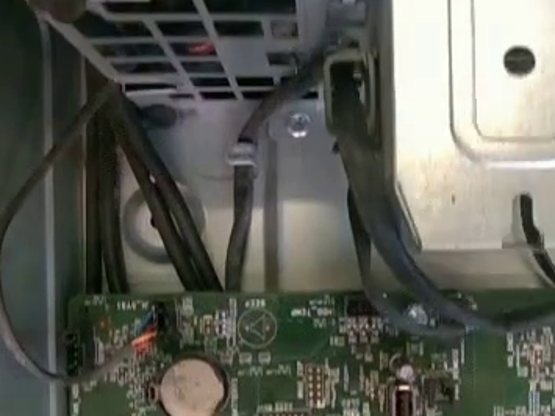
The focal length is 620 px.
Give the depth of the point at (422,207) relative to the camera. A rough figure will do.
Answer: ~12 cm
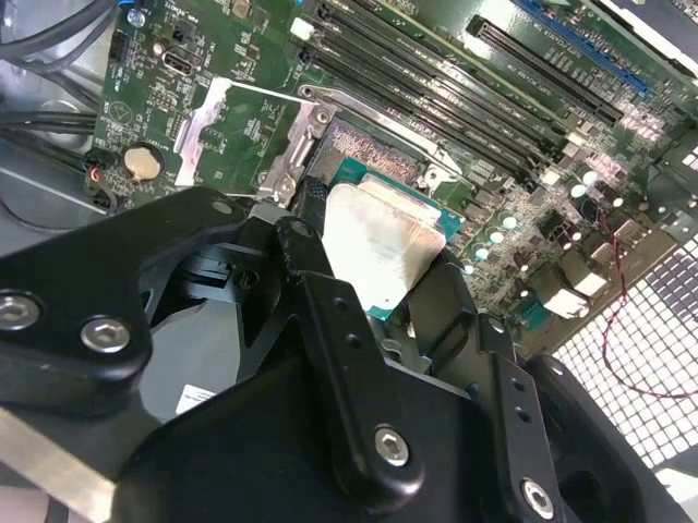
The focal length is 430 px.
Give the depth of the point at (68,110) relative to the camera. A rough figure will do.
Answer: ~25 cm
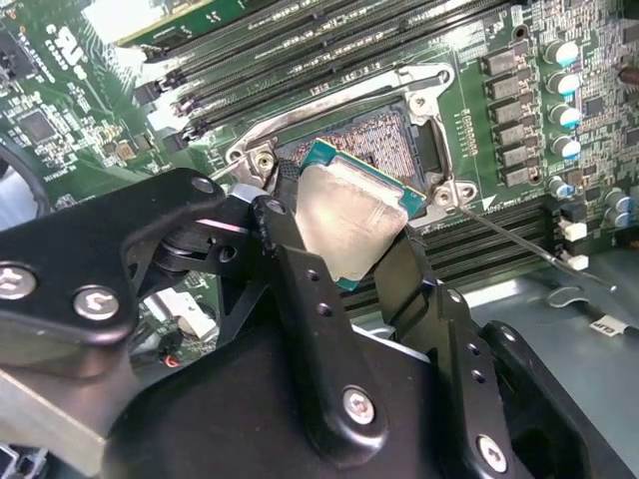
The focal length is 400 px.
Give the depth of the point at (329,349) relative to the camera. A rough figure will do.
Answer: ~7 cm
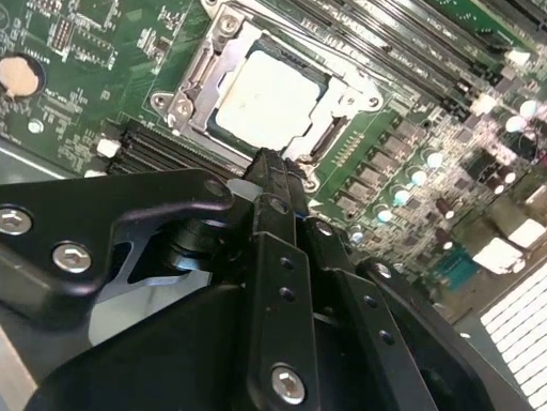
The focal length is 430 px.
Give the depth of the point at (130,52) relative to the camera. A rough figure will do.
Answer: ~20 cm
